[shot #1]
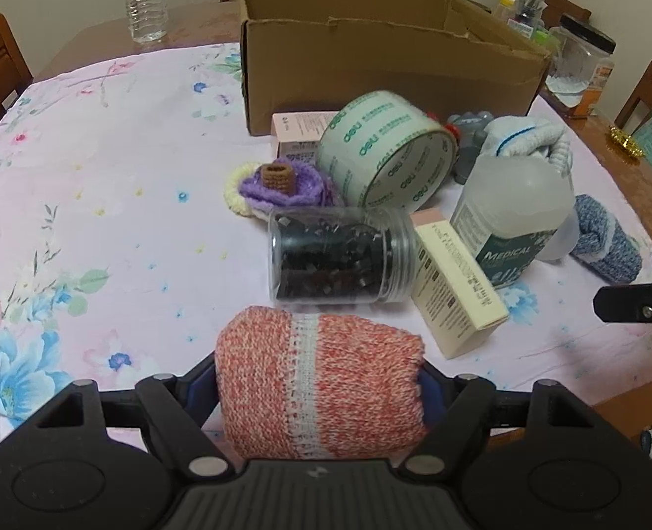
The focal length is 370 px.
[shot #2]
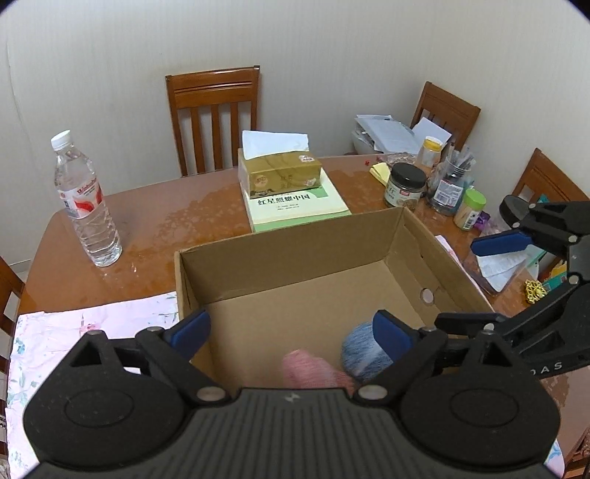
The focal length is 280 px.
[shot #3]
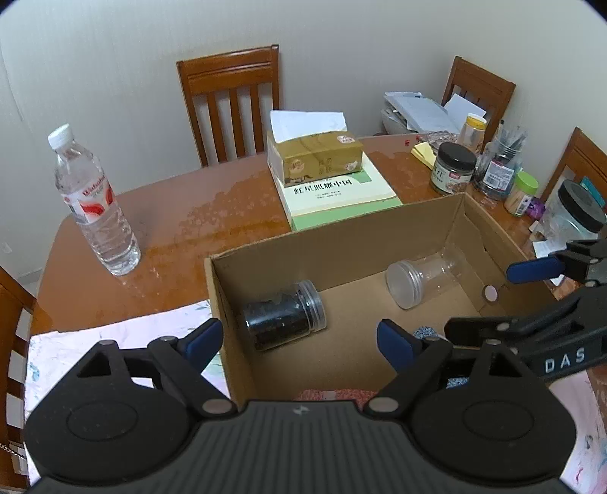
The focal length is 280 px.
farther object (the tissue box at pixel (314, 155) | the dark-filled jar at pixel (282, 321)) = tissue box
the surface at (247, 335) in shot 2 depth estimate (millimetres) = 317
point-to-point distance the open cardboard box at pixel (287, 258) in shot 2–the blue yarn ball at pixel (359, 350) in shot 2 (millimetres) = 137
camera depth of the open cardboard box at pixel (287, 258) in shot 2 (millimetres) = 331
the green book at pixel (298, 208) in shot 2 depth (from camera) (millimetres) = 463
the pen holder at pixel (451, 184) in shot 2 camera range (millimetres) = 467
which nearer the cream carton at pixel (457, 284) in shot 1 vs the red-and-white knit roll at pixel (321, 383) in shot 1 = red-and-white knit roll
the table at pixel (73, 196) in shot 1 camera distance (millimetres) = 244
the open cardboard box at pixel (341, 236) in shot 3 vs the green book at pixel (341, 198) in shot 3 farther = green book
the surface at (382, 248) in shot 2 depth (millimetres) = 386
